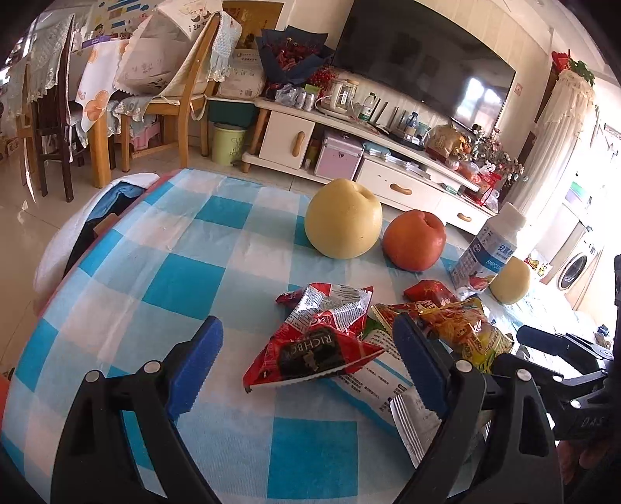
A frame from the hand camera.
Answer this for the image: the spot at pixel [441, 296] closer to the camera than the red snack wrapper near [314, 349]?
No
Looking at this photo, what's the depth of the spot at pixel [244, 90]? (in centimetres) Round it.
The spot at pixel [244, 90] is at a depth of 110 cm.
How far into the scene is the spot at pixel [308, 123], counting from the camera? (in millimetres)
Measured from the camera, the spot at pixel [308, 123] is 1111 mm away.
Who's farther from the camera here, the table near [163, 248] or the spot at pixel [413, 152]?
Measured from the camera, the farther of the table near [163, 248] and the spot at pixel [413, 152] is the spot at pixel [413, 152].
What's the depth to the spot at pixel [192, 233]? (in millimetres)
The z-distance from the camera to the spot at pixel [192, 233] is 215 mm.
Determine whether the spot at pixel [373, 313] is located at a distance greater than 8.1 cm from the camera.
Yes
